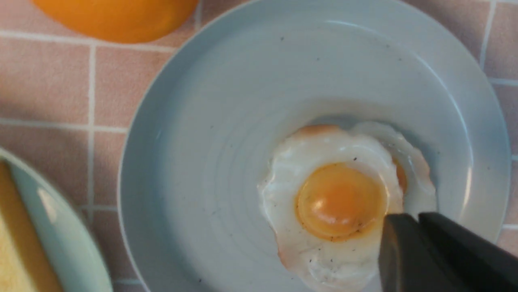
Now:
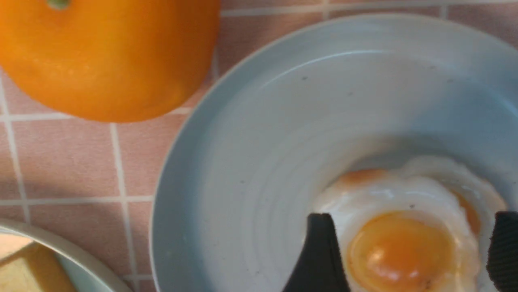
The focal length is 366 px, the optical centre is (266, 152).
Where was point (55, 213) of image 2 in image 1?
[19, 134]
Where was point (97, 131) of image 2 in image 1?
[75, 58]
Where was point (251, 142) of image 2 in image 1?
[223, 88]
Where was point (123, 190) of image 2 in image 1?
[92, 119]
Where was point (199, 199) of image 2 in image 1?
[167, 135]
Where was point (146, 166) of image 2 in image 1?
[119, 98]
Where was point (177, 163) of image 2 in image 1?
[153, 94]
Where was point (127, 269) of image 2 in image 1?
[85, 199]
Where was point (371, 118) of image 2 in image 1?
[330, 81]
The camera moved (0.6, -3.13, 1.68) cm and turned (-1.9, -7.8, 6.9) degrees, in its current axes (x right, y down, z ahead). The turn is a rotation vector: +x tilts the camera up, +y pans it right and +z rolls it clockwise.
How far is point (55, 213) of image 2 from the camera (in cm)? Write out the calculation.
Same point in image 1: (19, 134)
Lens distortion: small
Without the rotation = (19, 134) rotated by (1.9, 7.8, -6.9) degrees = (85, 148)
Disparity in y = 148 - 213 = -65 px
Pixels from centre = 148 - 152 = -4 px
Depth = (focal length * move down - pixels from centre * move ahead) / disparity = (366 * (-3.13) - (-4) * 1.68) / (-65) = (-1145.58 - (-6.72)) / (-65) = -1138.86 / (-65) = 17.5 cm
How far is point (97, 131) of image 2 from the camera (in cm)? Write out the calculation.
Same point in image 1: (75, 58)
Lens distortion: small
Without the rotation = (75, 58) rotated by (1.9, 7.8, -6.9) degrees = (123, 71)
Disparity in y = 71 - 131 = -60 px
Pixels from centre = 71 - 152 = -81 px
Depth = (focal length * move down - pixels from centre * move ahead) / disparity = (366 * (-3.13) - (-81) * 1.68) / (-60) = (-1145.58 - (-136.08)) / (-60) = -1009.5 / (-60) = 16.8 cm
